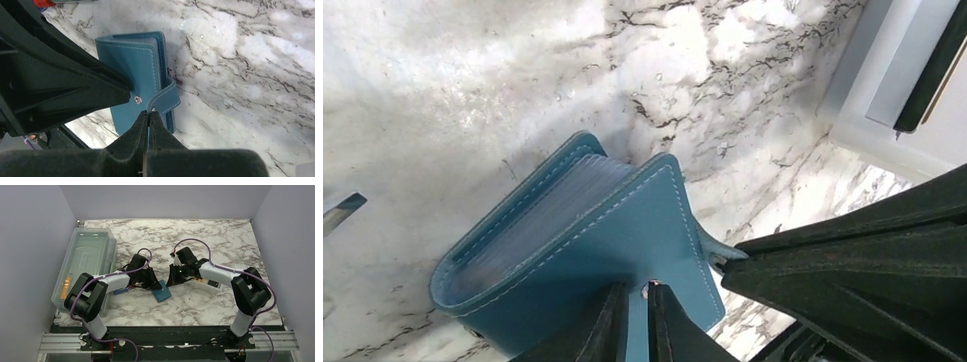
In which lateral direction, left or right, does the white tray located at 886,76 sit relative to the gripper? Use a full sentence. To bring the tool in line with the white tray located at 886,76, nudge it right.
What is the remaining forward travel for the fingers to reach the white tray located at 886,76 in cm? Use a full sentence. For the fingertips to be even with the white tray located at 886,76, the arm must advance 10.7 centimeters.
